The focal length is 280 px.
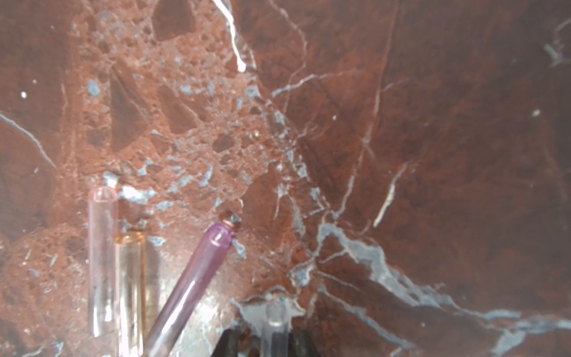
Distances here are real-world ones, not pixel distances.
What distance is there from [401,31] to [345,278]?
0.073m

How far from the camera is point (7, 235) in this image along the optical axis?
0.099 metres

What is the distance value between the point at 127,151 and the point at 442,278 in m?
0.111

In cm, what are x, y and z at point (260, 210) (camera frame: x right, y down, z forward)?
(-0.9, 1.0, 9.4)

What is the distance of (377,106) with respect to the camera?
9.0cm

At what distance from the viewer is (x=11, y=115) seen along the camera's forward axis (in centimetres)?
9.4

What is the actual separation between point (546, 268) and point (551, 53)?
0.059 meters

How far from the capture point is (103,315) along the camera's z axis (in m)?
0.098

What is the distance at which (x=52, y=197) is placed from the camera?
0.097 metres

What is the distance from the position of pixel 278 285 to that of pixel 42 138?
97 millimetres

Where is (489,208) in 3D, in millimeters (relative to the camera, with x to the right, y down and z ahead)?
(62, 9, 91)

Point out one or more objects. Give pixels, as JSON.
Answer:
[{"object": "clear cap", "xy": [274, 353]}]

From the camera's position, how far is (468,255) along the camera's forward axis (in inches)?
3.65

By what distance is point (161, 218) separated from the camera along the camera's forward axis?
96 mm

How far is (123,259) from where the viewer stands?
9.2cm
